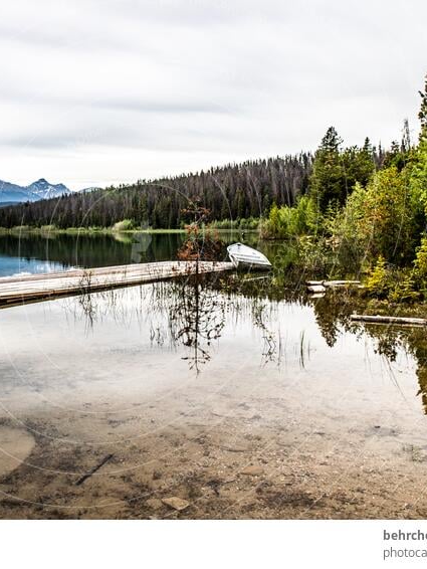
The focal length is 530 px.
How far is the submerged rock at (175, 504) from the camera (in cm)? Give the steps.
Edges: (162, 498), (187, 507)
Actual size ≈ 19.8 cm
Size in pixels = √((187 − 162)² + (507 − 498)²) = 27 px
Depth = focal length × actual size / size in pixels = 530 × 19.8 / 27 = 388.7 cm
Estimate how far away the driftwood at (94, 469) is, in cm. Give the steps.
Edges: (75, 485), (113, 453)
Actual size ≈ 41.1 cm
Size in pixels = √((113 − 75)² + (485 − 453)²) = 50 px
Depth = focal length × actual size / size in pixels = 530 × 41.1 / 50 = 435.7 cm
